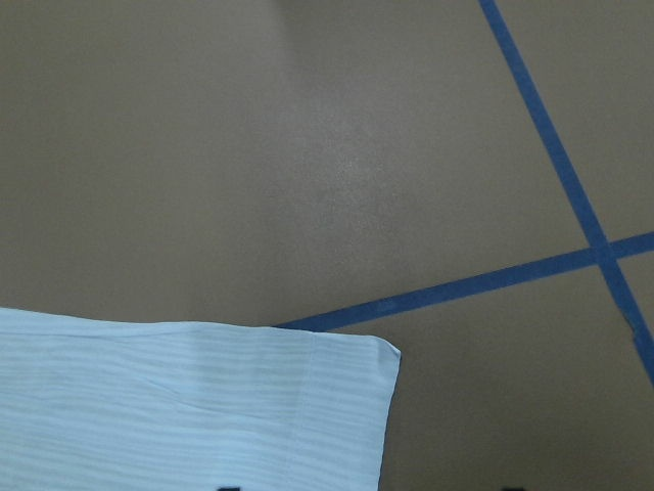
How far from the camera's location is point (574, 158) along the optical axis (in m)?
0.28

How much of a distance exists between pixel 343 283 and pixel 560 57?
0.20 meters

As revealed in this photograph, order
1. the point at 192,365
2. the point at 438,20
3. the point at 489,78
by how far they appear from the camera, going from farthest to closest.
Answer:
the point at 438,20, the point at 489,78, the point at 192,365

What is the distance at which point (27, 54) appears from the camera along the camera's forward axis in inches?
14.62

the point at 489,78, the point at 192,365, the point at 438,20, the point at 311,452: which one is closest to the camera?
the point at 311,452

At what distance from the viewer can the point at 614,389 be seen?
9.09 inches

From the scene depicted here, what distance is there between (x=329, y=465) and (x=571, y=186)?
0.662 ft

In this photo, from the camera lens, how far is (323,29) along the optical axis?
0.34 metres

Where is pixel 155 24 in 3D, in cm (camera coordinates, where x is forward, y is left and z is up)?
(36.3, 13.3, 16.9)

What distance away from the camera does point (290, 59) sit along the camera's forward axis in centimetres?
33.1

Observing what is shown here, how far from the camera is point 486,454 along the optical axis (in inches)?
9.00

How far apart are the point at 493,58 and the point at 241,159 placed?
0.578 ft

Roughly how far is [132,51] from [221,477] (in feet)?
0.99

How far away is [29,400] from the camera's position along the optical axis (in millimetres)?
271

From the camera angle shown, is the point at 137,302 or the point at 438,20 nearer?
the point at 137,302

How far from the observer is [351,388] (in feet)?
0.81

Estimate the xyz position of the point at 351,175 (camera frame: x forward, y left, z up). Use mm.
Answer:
(293, -14, 42)

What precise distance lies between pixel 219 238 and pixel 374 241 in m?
0.10

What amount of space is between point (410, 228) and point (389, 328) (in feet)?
0.20

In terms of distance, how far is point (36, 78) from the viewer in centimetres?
36.1

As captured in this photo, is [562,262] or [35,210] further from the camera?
[35,210]

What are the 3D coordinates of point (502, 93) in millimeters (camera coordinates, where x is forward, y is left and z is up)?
(297, -109, 95)

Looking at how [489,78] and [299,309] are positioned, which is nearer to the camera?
[299,309]
